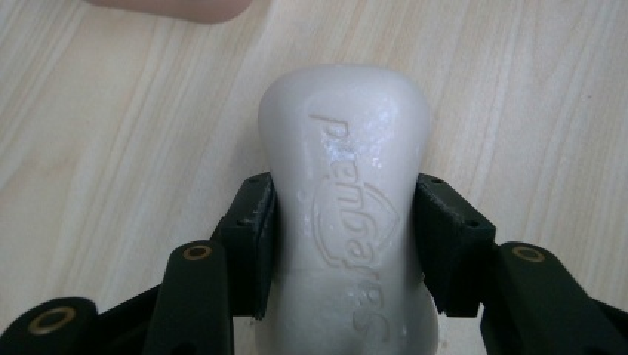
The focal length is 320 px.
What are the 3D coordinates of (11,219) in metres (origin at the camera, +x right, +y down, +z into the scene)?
(-0.121, 0.017, 0.127)

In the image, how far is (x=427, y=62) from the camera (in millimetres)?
133

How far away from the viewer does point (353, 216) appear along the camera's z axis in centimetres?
7.2

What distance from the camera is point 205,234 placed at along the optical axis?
0.125m

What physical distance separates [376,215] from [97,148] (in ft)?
0.394

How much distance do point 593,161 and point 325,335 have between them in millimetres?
130

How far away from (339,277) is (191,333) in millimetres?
33

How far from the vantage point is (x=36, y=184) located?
0.423ft

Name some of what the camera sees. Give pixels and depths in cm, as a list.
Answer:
- white soap bar (344, 200): 7.2 cm

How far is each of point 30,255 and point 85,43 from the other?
9.0 centimetres

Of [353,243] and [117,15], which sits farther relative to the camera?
[117,15]

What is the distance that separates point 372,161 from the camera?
7.4 centimetres

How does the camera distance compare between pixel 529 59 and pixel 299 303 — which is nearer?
pixel 299 303

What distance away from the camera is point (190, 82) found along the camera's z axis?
0.439ft

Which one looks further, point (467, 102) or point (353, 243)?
point (467, 102)

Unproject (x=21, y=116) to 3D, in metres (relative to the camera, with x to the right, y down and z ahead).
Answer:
(-0.122, -0.026, 0.133)

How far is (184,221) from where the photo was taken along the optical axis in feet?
0.414

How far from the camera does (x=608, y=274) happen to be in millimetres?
121
